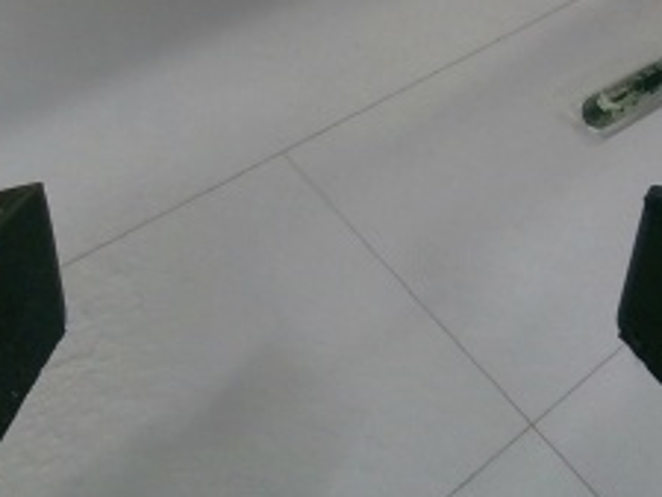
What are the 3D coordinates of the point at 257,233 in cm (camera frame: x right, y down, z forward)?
(-1.8, -0.4, 15.8)

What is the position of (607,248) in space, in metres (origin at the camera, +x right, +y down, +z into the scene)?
(0.071, 0.000, 0.168)

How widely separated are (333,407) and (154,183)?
7.4 cm

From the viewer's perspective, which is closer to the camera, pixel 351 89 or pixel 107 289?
pixel 107 289

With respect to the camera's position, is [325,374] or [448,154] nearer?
[325,374]

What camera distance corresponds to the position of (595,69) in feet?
0.679

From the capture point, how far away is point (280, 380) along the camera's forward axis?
0.453ft

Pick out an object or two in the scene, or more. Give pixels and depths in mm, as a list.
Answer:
- capsule (648, 83): 195 mm

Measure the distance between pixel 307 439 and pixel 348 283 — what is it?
0.129 feet

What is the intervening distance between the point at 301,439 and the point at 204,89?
0.342 feet

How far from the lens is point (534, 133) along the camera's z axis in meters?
0.188

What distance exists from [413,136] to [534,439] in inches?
3.45

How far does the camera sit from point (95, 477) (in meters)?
0.122

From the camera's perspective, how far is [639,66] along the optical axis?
0.211m

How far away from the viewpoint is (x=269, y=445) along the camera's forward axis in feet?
0.427

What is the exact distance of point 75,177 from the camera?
0.161 m

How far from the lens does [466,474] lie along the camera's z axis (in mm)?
132
